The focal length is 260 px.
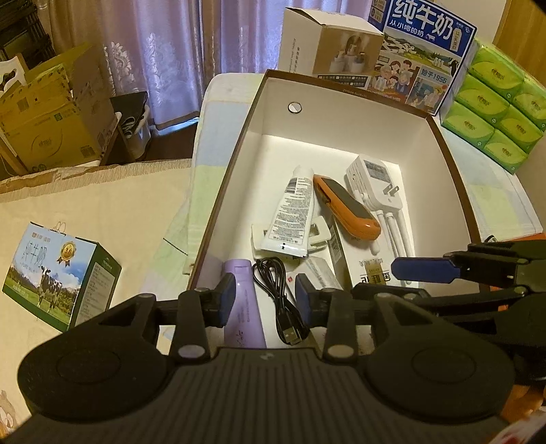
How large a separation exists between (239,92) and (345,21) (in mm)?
251

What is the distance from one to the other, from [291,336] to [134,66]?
1.547 m

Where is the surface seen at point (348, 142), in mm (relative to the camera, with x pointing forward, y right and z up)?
(375, 128, 116)

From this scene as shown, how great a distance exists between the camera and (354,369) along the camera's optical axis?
52 mm

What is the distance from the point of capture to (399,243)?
0.297 metres

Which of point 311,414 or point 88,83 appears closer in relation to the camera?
point 311,414

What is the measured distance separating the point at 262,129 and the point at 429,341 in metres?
0.373

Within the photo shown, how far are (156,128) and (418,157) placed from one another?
157.3 centimetres

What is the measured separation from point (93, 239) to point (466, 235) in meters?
0.764

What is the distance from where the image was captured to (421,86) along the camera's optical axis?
45.2cm

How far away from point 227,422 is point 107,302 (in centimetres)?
58.1

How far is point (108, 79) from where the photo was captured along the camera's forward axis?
1.139m

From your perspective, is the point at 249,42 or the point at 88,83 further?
the point at 249,42

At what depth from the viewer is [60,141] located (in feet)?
2.140

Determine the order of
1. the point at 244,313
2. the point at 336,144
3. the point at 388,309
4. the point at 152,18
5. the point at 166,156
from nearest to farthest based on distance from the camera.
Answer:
the point at 388,309
the point at 244,313
the point at 336,144
the point at 152,18
the point at 166,156

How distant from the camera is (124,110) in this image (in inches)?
44.82

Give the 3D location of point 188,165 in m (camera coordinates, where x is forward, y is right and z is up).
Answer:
(0.715, -0.231, 0.151)

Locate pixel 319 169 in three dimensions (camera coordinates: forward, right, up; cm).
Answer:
(36.4, 7.8, 6.9)

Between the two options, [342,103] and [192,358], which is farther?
[342,103]

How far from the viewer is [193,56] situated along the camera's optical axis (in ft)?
3.809

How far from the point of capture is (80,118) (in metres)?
0.623

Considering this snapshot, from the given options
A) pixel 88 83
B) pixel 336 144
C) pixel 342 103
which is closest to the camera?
pixel 342 103

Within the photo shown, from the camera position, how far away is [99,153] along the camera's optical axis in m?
0.772
